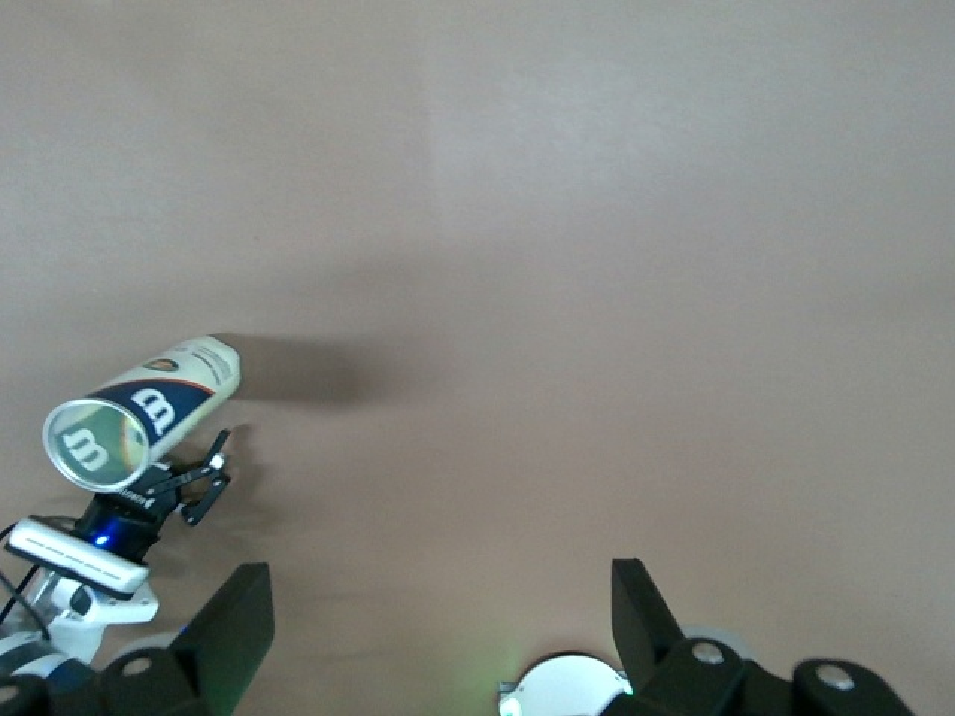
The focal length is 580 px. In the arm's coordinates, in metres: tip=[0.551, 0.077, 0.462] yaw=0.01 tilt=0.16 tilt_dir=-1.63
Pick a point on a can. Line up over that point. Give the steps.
Can: at (105, 436)
Going straight down, the gripper lands at: (471, 295)
Offset right in the picture ≈ -0.300 m
Offset up in the picture ≈ -0.085 m
Picture right, in the arm's axes = (cos(yaw), sin(yaw)) = (cos(0.01), sin(0.01)) = (1.000, 0.010)
Picture up, in the arm's axes = (-sin(yaw), cos(yaw)) = (-0.010, 1.000)
Move = offset right · picture right + offset up · picture up = -0.300 · (1.000, 0.010) + (-0.085) · (-0.010, 1.000) = (-0.299, -0.088) m
New position = tip + move = (0.551, 0.077) + (-0.299, -0.088) = (0.252, -0.011) m
Length of the move = √((-0.299)² + (-0.088)²) = 0.312 m
Already lined up (within 0.02 m)? 0.312 ≥ 0.02, so no
